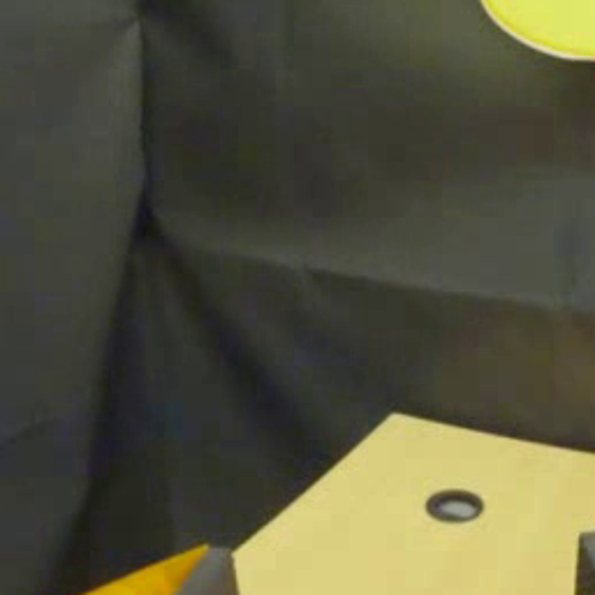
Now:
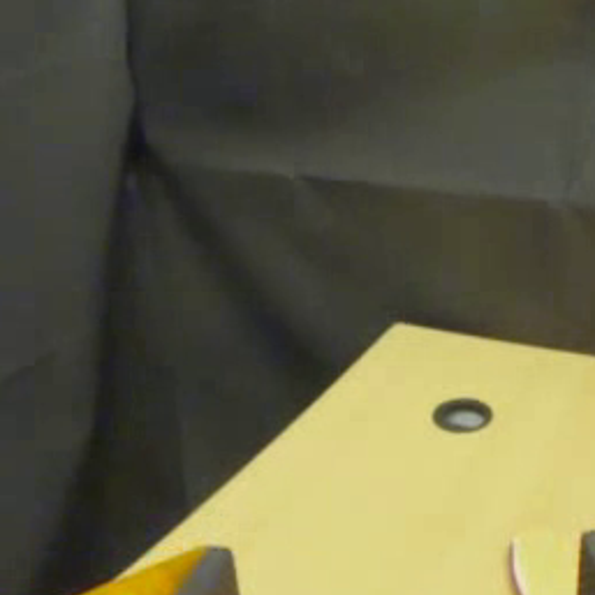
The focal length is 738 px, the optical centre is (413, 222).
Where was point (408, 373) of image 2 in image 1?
[404, 463]
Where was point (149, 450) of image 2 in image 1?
[140, 524]
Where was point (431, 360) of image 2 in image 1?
[426, 451]
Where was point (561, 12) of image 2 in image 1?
[568, 120]
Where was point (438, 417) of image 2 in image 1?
[431, 506]
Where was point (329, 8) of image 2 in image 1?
[343, 102]
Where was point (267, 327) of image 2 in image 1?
[265, 412]
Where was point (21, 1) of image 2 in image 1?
[42, 73]
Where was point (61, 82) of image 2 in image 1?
[76, 156]
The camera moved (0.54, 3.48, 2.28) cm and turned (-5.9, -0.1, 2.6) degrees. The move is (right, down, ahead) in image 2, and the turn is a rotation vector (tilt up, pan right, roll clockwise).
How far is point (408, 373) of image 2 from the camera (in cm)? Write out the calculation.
In image 1: (404, 463)
Lens distortion: too large to triangulate
Depth by eye ≈ 80.6 cm
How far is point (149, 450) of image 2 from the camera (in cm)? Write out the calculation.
In image 1: (140, 524)
Lens distortion: too large to triangulate
Depth by eye ≈ 107.5 cm
